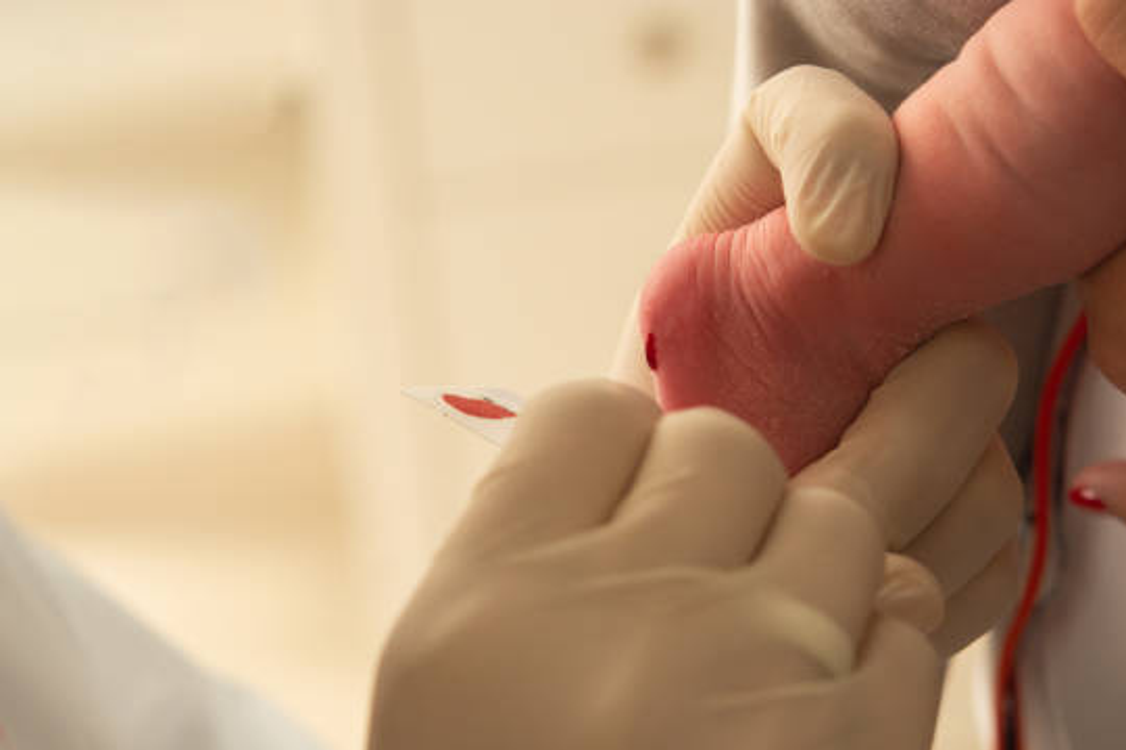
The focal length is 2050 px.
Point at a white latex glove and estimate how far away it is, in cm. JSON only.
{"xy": [843, 226], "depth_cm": 33.2}
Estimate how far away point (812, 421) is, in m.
0.36
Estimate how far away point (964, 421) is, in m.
0.35
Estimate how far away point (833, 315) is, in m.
0.34
